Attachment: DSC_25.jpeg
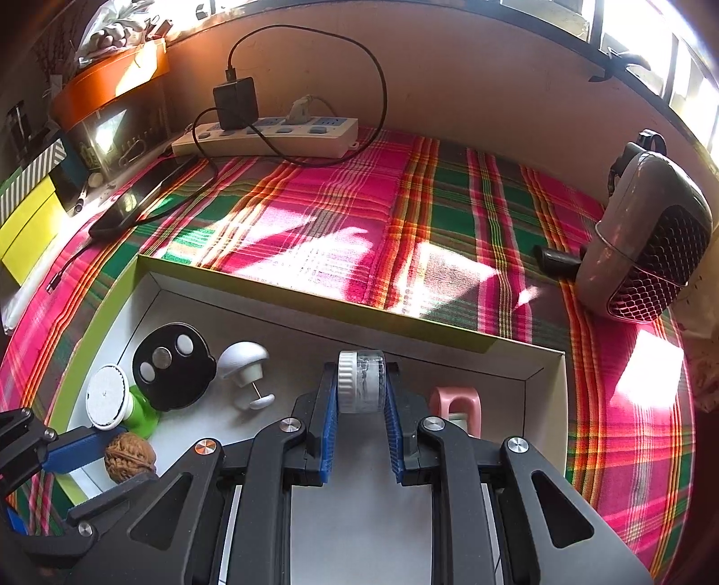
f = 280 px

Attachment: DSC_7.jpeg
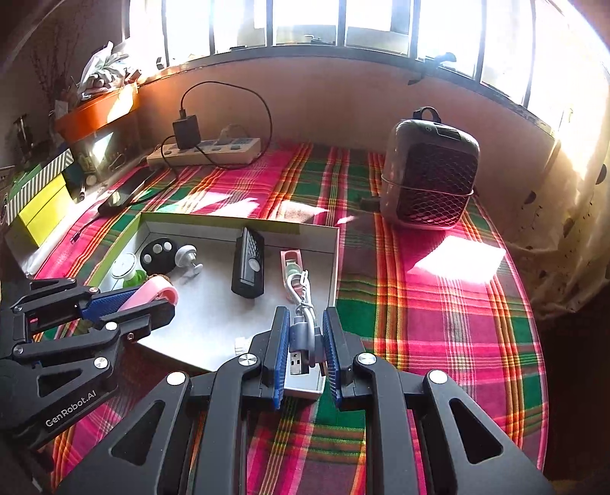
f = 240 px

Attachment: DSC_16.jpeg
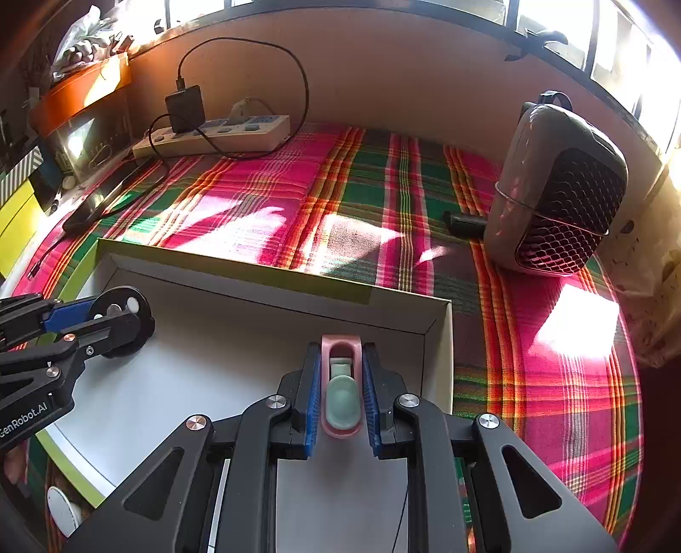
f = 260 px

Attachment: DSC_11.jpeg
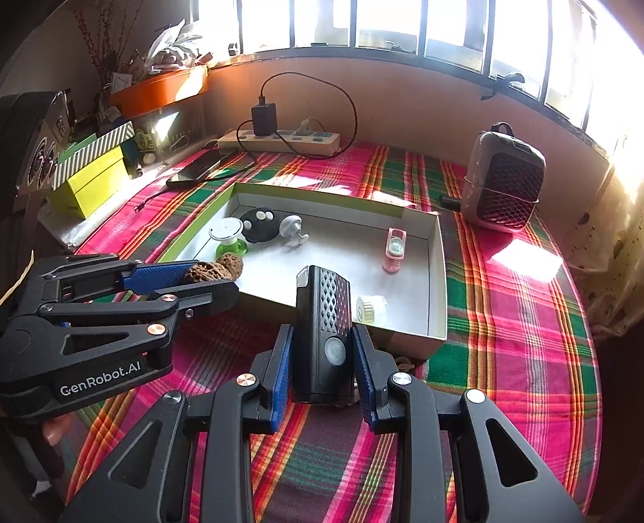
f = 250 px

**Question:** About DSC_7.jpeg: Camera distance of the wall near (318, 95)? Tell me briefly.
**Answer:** 38.2 centimeters or so.

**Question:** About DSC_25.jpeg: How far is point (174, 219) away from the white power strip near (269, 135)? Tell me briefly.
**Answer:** Around 13.8 centimeters.

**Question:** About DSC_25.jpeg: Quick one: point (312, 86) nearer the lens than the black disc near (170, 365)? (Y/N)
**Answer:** N

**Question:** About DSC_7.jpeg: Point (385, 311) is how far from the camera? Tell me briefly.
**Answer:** It's about 19.7 centimeters away.

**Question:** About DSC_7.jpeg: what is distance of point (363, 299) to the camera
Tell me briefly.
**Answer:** It's 20.5 centimeters away.

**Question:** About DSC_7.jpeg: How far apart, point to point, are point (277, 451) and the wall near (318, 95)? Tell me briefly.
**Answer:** That's roughly 52.3 centimeters.

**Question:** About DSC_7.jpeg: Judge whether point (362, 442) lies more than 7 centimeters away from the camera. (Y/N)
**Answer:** Y

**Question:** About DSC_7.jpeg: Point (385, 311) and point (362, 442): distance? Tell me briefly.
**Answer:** Roughly 11.5 centimeters in a straight line.

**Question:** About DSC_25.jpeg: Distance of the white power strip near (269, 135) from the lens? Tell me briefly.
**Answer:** The camera is 25.5 centimeters from the white power strip near (269, 135).

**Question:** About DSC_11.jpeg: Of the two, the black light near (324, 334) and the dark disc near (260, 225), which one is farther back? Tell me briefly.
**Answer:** My answer is the dark disc.

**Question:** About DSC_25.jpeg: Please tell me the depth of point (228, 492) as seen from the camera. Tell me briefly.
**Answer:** Depth: 6.2 centimeters.

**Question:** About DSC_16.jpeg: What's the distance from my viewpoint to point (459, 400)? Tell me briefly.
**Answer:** 12.0 centimeters, roughly.

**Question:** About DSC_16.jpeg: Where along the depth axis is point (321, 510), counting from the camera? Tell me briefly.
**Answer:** 8.6 centimeters.

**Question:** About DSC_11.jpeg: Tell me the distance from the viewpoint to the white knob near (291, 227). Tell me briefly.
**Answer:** 24.5 centimeters, roughly.

